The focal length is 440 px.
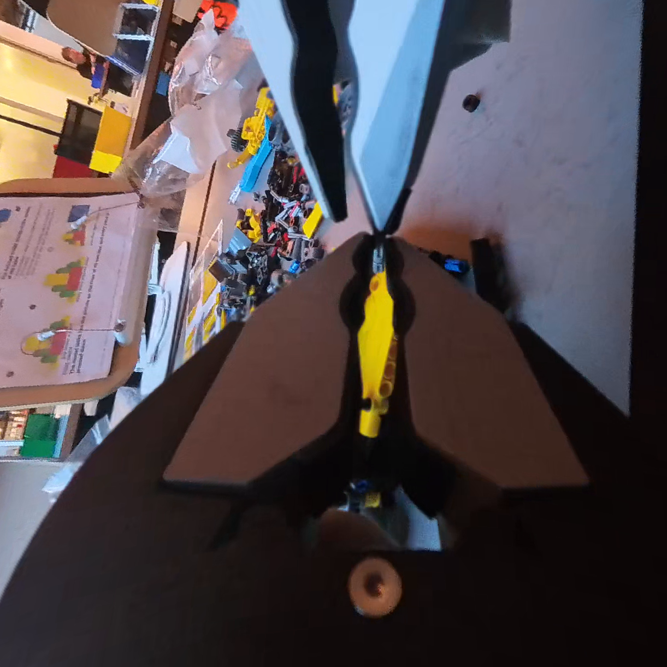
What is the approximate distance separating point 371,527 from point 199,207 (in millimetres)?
628

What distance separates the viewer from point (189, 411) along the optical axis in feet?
0.26

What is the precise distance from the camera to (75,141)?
347.0cm

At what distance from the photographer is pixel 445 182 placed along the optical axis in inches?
8.14

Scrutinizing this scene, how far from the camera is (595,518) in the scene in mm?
60

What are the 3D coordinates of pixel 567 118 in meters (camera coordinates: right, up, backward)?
(0.090, 0.084, -0.151)

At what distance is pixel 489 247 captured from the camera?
0.570 ft

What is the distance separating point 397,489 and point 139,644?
17.1 cm

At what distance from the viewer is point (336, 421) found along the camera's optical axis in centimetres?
7.6

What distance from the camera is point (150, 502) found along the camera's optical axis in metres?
0.07

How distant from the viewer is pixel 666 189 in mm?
127

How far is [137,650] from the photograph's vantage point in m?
0.05

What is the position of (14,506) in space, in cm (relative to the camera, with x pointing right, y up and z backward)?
(-37.3, -19.6, -60.3)

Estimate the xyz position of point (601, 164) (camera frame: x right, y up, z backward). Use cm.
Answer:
(9.5, 6.0, -13.8)
